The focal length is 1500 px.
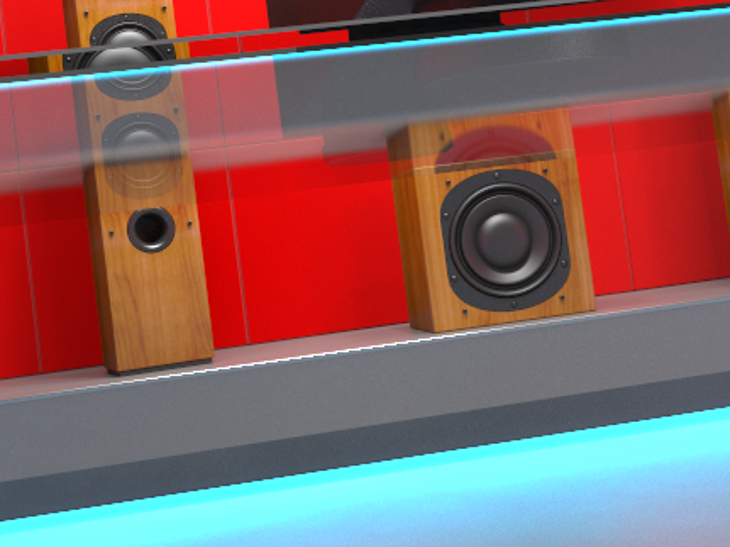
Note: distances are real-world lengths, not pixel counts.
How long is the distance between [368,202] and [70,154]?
11.1ft

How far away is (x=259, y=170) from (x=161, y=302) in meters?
2.64

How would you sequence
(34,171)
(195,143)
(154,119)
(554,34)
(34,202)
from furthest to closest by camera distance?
(34,202)
(34,171)
(195,143)
(154,119)
(554,34)

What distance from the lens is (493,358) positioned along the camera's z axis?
3.04 metres

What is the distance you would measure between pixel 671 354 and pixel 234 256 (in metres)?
1.19

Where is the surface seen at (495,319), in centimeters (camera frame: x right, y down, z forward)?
(28, 10, 322)

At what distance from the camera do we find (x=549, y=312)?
3.23m

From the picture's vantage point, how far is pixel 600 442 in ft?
9.96

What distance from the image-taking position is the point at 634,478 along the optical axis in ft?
8.44

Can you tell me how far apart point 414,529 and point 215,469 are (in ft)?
2.83

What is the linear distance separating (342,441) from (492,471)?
17.5 inches

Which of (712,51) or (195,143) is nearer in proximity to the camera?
(712,51)

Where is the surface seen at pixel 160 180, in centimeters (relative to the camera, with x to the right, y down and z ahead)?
(-8, -4, 58)

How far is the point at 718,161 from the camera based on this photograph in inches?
143

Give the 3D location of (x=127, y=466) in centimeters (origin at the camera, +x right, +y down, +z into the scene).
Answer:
(-48, 39, 315)

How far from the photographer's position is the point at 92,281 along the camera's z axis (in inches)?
147

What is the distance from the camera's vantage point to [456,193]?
3210 millimetres

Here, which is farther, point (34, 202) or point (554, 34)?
point (34, 202)

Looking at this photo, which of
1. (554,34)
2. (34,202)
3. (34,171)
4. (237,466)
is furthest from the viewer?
(237,466)

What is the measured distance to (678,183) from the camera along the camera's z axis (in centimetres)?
390

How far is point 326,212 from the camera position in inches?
149

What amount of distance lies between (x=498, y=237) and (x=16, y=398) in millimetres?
1038

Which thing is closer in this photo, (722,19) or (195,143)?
(722,19)
